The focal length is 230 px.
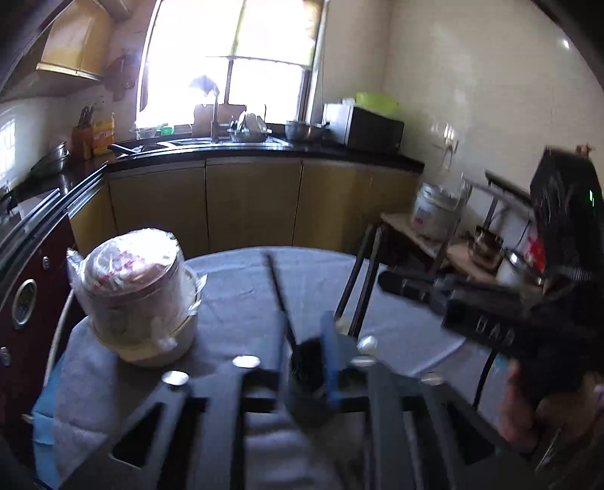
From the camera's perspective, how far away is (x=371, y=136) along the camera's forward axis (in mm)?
1216

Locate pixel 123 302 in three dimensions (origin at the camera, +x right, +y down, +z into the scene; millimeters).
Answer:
(-187, 46, 186)

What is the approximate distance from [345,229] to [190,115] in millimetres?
1212

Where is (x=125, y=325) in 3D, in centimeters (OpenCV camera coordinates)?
(-19.5, 7.3, 19.3)

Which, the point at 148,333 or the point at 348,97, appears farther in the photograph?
the point at 348,97

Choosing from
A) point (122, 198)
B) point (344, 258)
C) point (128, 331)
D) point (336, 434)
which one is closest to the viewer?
point (128, 331)

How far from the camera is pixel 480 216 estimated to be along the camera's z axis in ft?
3.162

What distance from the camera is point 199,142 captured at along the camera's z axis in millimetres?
1018

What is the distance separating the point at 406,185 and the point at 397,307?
1111 millimetres

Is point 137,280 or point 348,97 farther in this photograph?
point 348,97

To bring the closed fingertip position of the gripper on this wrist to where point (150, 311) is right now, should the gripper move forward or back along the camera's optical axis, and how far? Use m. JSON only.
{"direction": "forward", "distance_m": 0.080}

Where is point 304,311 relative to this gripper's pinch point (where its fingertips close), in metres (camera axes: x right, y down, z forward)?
(0.005, 0.060, 0.279)

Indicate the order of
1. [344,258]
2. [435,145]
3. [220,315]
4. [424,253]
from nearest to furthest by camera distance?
1. [220,315]
2. [344,258]
3. [424,253]
4. [435,145]

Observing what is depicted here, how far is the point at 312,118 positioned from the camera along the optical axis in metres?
1.393

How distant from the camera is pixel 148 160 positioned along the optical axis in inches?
26.92

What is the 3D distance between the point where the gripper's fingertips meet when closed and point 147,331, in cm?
19.6

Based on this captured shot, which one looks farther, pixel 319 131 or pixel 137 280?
pixel 319 131

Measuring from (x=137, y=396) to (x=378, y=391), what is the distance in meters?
0.327

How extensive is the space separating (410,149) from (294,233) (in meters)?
0.998

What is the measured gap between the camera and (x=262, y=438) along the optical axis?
215mm

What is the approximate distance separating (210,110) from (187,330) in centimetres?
132.1

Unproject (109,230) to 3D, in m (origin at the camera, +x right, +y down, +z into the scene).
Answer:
(-0.759, -0.114, 0.675)

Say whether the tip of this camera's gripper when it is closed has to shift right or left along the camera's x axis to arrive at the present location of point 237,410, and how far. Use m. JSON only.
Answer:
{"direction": "left", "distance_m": 0.019}

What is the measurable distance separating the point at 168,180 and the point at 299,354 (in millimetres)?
859

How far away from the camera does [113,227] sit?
2.356ft

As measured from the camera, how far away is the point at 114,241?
23.6 cm

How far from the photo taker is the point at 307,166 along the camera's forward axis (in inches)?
39.14
